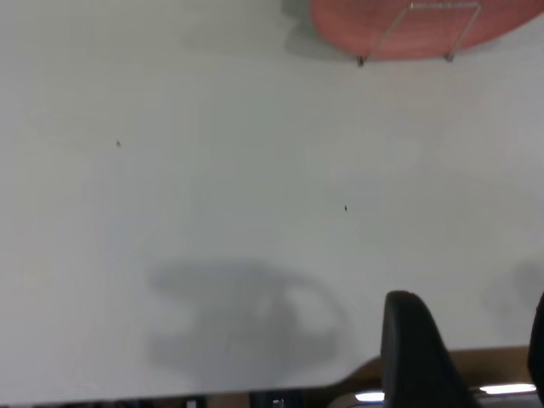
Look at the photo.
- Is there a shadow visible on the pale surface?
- Yes, there is.
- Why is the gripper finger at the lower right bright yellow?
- It is not yellow; it is black.
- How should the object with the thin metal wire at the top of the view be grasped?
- Gently by its body, avoiding the wire.
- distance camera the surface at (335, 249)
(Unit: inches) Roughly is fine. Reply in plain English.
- The z-distance from the camera to the surface at (335, 249) is 17 inches.
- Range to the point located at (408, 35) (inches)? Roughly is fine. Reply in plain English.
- Along the camera's viewing axis, the point located at (408, 35) is 16 inches out.
